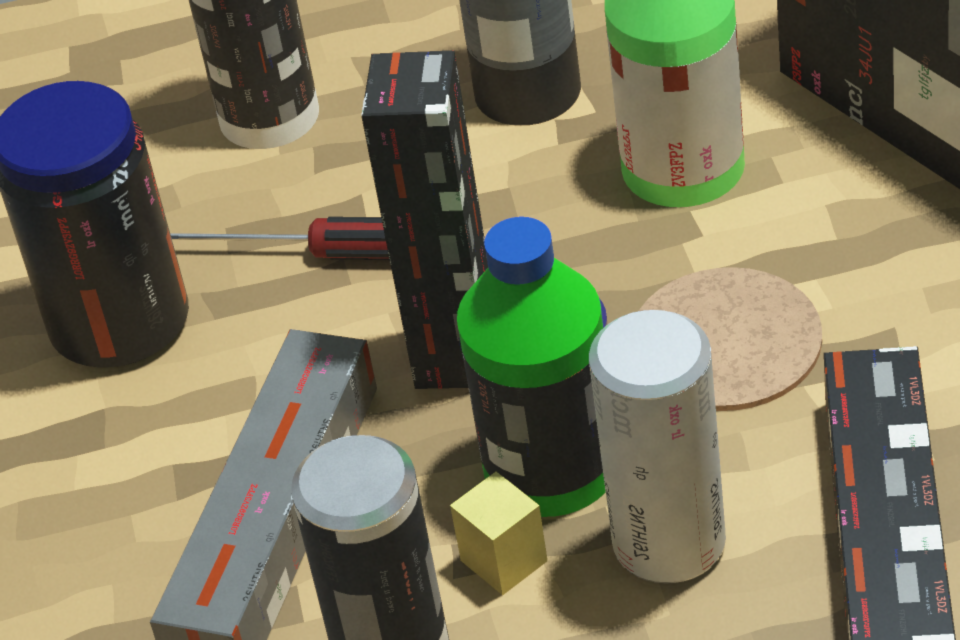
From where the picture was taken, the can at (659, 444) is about 1.2 metres away.
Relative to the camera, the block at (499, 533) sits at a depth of 1.2 metres.
